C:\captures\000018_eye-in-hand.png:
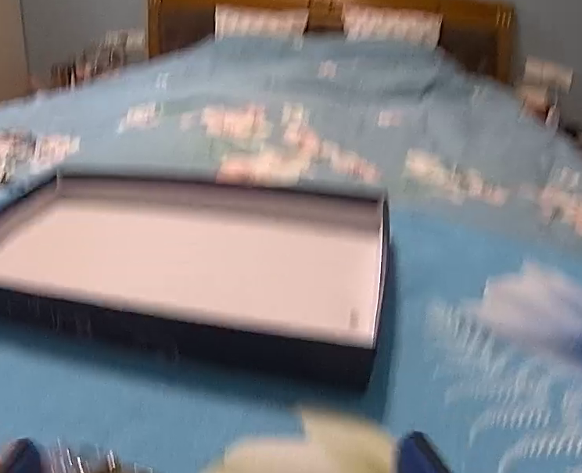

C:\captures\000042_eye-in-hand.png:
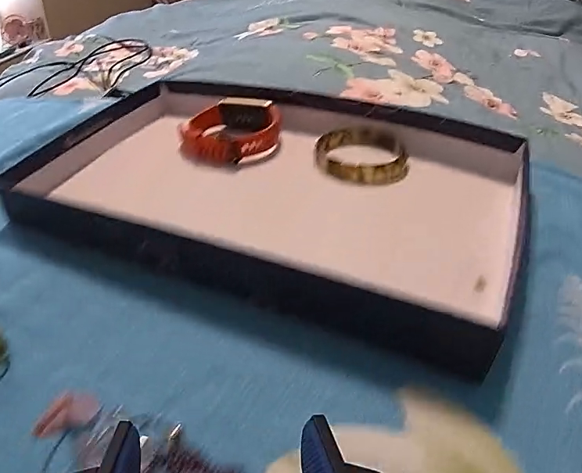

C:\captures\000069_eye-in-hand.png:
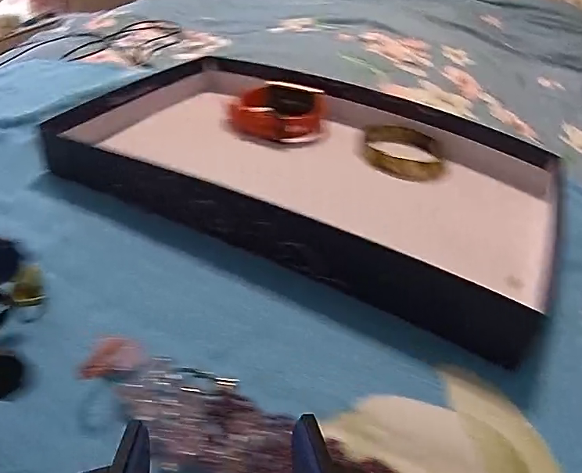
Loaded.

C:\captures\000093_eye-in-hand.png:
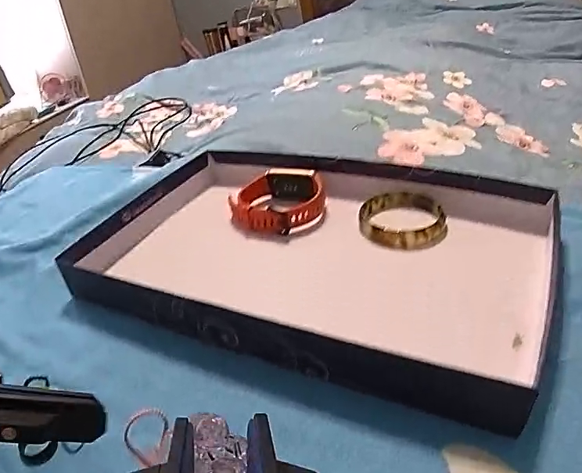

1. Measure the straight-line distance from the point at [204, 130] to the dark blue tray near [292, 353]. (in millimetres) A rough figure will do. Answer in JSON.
{"estimate_mm": 800}
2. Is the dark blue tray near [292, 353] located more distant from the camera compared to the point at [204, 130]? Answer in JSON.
{"estimate": false}
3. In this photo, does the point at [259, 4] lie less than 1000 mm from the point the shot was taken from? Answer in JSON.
{"estimate": false}
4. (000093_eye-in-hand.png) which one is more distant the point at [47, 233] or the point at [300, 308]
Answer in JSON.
{"estimate": "point at [47, 233]"}
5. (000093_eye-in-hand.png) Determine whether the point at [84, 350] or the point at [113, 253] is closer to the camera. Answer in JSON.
{"estimate": "point at [84, 350]"}
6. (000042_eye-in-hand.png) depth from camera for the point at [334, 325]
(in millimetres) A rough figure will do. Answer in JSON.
{"estimate_mm": 196}
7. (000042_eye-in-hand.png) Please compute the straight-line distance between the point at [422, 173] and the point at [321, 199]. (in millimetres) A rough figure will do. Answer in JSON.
{"estimate_mm": 77}
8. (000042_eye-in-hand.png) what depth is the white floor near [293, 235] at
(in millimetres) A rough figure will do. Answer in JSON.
{"estimate_mm": 255}
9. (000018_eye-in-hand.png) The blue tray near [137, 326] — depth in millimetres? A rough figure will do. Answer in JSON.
{"estimate_mm": 229}
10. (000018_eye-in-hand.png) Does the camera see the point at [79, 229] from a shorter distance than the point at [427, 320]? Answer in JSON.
{"estimate": false}
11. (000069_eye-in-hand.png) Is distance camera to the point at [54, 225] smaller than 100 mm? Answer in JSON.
{"estimate": false}
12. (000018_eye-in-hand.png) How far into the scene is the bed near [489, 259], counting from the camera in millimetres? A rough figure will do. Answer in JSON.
{"estimate_mm": 347}
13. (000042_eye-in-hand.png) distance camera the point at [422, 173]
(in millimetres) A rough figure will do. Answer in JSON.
{"estimate_mm": 308}
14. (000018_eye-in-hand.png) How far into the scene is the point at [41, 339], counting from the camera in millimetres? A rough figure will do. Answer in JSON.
{"estimate_mm": 242}
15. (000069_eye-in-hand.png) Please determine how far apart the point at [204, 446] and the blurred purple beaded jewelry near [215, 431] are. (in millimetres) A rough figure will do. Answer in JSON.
{"estimate_mm": 6}
